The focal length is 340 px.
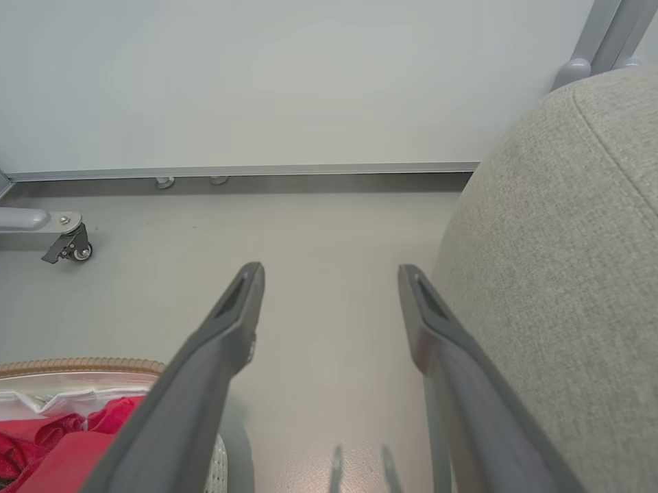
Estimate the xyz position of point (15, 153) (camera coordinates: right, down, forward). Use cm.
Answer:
(-55.9, -16.6, 56.1)

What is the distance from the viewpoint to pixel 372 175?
25.60 inches

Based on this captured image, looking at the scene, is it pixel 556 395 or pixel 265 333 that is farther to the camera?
pixel 265 333

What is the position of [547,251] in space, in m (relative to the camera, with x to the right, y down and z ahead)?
(0.106, 0.003, 0.163)

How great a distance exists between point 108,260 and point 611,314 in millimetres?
644

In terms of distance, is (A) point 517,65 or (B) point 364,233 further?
(B) point 364,233

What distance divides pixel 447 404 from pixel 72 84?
2.032 ft

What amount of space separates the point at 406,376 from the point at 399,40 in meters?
0.412

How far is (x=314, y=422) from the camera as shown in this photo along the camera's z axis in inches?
14.97

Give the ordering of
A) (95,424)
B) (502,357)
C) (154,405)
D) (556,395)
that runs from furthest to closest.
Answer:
1. (95,424)
2. (502,357)
3. (556,395)
4. (154,405)

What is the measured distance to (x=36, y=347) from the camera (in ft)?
1.505

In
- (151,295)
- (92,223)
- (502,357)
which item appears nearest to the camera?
(502,357)

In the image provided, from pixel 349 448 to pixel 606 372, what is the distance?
0.305 metres

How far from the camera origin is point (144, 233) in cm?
59.0

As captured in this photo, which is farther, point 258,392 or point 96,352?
point 96,352

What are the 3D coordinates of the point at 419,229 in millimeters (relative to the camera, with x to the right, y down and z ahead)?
(148, -29, 556)

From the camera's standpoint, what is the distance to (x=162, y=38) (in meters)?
0.416

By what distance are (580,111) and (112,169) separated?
0.664 meters

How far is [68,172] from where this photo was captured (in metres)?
0.593

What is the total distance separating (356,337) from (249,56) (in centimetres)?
39.5

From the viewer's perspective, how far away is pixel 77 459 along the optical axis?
24.4 cm

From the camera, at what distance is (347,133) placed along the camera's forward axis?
20.20 inches

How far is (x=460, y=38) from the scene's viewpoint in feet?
1.336
